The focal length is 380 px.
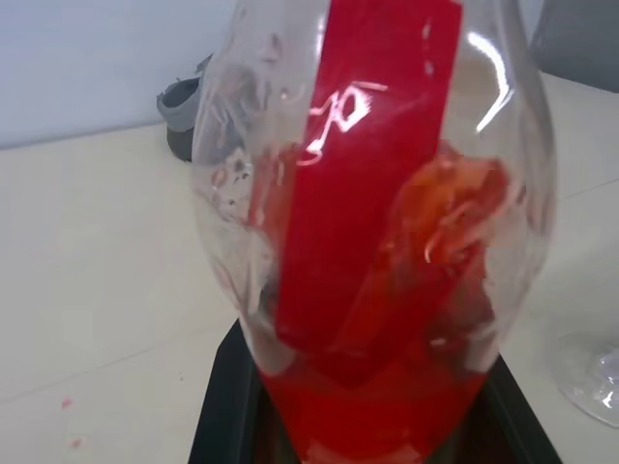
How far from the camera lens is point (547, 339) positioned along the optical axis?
0.258 m

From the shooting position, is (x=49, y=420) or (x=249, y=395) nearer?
(x=249, y=395)

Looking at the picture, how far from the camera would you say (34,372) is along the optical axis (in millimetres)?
243

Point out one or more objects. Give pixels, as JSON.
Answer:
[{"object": "bottle", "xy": [377, 241]}]

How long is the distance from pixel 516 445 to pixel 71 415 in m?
0.249

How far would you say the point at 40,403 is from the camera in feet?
0.747

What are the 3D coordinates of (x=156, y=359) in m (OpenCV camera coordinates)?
(-0.101, 0.083, 0.251)

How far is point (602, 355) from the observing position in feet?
0.814

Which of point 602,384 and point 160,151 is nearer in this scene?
point 602,384

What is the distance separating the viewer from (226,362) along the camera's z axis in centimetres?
6.3

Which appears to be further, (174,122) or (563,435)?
(174,122)

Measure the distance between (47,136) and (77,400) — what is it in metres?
0.413

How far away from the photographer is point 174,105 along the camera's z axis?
465 mm

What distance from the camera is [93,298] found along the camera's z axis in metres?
0.292

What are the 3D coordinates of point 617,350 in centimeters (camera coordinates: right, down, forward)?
(20.5, 7.8, 25.0)

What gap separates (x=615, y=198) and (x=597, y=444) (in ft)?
0.908

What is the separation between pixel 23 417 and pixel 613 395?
35.3 cm

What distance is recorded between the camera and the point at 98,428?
216 millimetres
